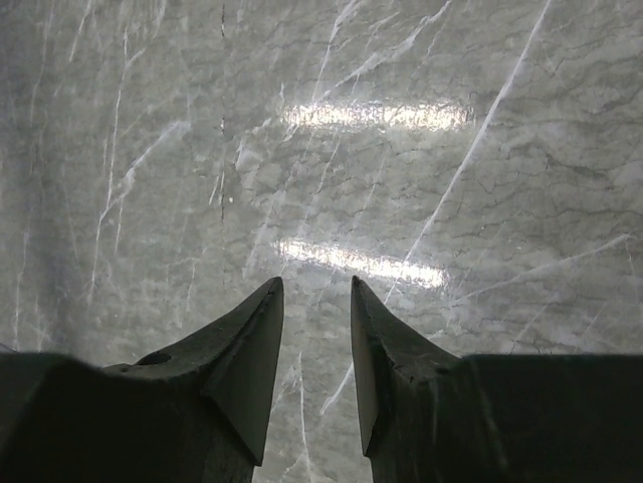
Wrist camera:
In the depth comparison of the point at x=149, y=29 and the point at x=488, y=272, the closer one is the point at x=488, y=272.
The point at x=439, y=58 lies at roughly 21.2 cm from the camera.
The point at x=142, y=220 has a depth from the camera of 35.8 cm.
When the point at x=601, y=128 and the point at x=384, y=195 are compared by distance to the camera, the closer is the point at x=601, y=128.
The point at x=441, y=266 sits 23.1 cm from the camera.
